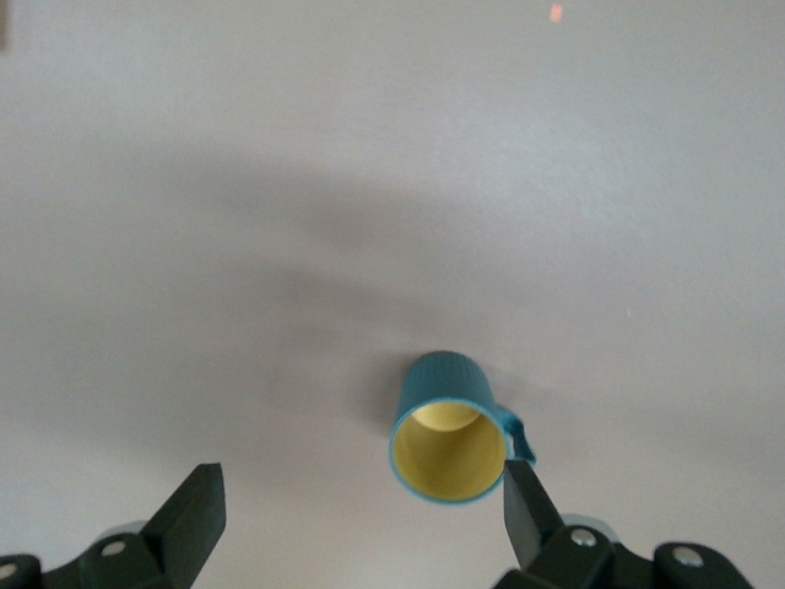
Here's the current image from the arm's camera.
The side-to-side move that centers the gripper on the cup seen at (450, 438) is 5.9 cm right.
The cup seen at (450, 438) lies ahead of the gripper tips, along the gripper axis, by 22.6 cm.
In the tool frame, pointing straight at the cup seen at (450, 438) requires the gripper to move down.
